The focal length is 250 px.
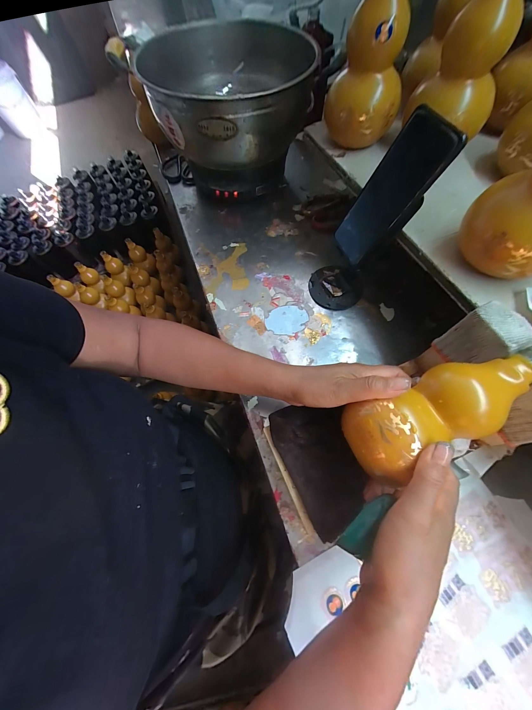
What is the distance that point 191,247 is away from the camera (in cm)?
49.3

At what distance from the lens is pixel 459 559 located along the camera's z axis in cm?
27.7

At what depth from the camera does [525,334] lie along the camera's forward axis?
0.720 feet

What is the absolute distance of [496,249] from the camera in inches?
9.36

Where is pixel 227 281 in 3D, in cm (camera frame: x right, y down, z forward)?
(-6.9, -13.3, 44.9)

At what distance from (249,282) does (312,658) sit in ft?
1.45

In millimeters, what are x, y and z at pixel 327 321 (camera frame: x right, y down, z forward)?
(101, -55, 411)

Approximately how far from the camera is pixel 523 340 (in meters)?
0.22

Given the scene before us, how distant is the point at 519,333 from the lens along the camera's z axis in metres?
0.22

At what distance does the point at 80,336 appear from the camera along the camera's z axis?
23.0cm

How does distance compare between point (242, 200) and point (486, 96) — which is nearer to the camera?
point (486, 96)

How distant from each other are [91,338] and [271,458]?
247mm

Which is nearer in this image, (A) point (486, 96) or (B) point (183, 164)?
(A) point (486, 96)

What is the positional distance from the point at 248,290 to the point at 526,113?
15.90 inches

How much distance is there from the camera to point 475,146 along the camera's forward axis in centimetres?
35.6

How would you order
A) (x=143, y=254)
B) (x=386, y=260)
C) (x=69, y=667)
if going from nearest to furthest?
(x=69, y=667) → (x=386, y=260) → (x=143, y=254)

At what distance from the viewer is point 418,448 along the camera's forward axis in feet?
0.66

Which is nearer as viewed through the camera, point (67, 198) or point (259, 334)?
point (259, 334)

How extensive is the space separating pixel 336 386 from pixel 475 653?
0.30 meters

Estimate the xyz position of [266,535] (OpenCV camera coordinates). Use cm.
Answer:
(0.0, 27.5, 38.2)

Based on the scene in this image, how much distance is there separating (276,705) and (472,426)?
0.837 ft

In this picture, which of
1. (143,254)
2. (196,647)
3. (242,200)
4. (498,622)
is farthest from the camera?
(143,254)

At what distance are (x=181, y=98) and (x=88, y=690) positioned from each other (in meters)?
0.59
